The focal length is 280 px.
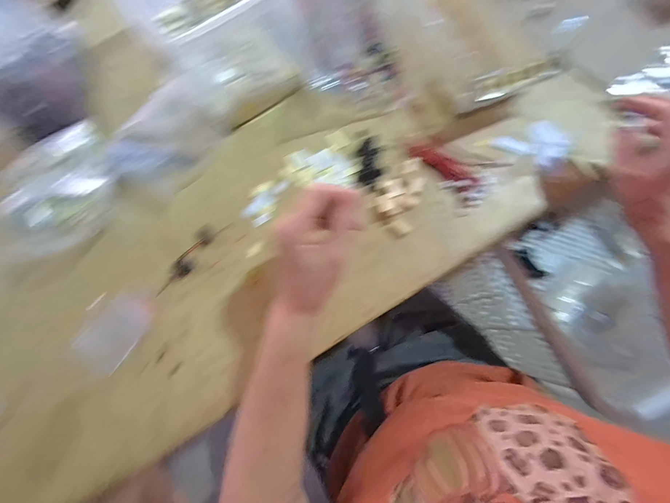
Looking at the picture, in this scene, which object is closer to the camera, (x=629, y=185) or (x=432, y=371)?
(x=629, y=185)

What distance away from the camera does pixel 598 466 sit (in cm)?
21.7

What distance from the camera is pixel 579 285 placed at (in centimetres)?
69.6

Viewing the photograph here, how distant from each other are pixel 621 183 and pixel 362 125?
1.013 feet

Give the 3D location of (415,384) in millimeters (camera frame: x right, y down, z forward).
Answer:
(114, 188, 400)

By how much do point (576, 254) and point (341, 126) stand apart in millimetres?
740

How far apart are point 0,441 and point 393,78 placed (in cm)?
67.9

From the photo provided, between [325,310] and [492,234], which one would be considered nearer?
[325,310]

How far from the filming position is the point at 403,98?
0.413m

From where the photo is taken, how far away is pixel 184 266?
36.3cm

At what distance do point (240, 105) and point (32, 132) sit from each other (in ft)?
1.088

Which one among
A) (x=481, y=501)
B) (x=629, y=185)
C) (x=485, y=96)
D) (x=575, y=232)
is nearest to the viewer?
(x=481, y=501)

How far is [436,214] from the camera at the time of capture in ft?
1.210

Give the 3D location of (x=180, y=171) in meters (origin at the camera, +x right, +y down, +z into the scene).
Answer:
(-0.203, -0.105, 0.372)

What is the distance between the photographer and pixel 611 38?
480 mm

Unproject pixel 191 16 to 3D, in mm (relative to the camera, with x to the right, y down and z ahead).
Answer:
(-234, -384, 461)

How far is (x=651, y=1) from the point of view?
494 mm

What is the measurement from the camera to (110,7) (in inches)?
20.03

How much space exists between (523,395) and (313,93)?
465mm

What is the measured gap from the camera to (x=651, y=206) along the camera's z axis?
298 mm

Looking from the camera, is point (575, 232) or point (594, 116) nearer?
point (594, 116)

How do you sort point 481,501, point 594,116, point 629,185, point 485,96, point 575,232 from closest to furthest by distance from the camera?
1. point 481,501
2. point 629,185
3. point 485,96
4. point 594,116
5. point 575,232

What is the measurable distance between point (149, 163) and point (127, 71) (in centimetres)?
18.5
